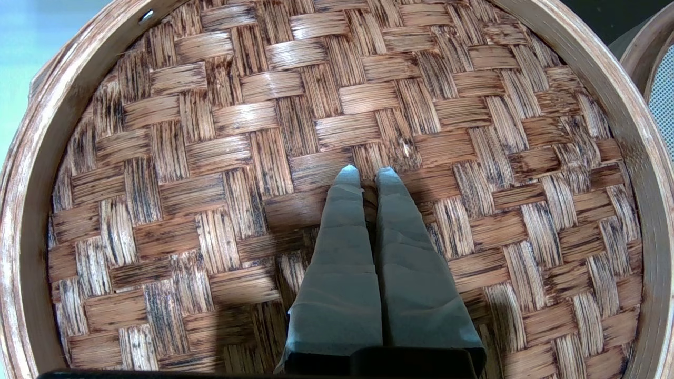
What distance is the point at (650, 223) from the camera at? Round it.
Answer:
0.15 meters
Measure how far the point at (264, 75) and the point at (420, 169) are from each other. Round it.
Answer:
0.07 meters
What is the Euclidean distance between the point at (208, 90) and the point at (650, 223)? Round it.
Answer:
0.19 meters
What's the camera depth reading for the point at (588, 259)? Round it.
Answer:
0.14 meters
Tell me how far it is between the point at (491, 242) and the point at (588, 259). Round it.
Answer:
0.04 meters
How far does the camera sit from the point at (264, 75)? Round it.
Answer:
0.14 meters
